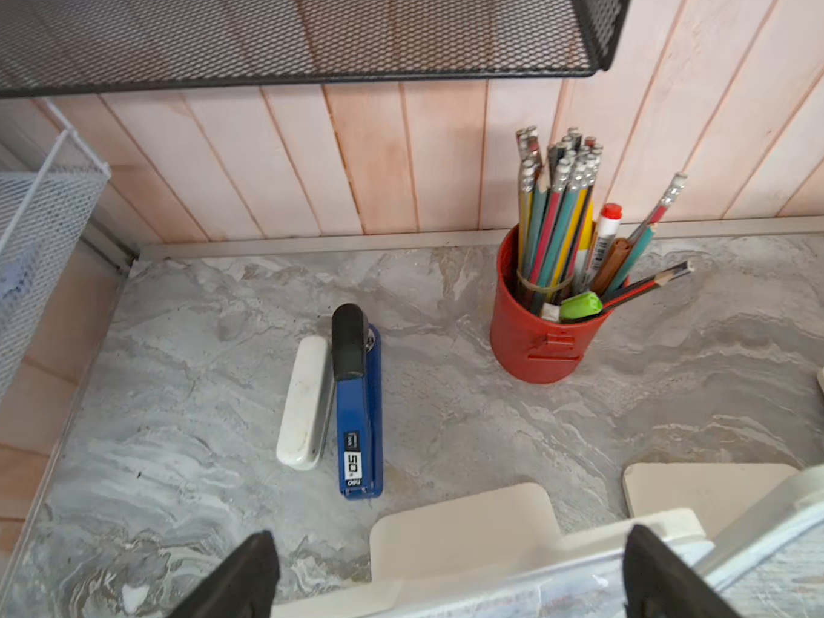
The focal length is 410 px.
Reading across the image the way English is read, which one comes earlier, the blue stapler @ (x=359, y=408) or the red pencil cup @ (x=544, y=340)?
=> The blue stapler
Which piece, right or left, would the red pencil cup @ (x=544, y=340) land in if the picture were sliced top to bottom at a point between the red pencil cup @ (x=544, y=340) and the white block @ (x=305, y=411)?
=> Right
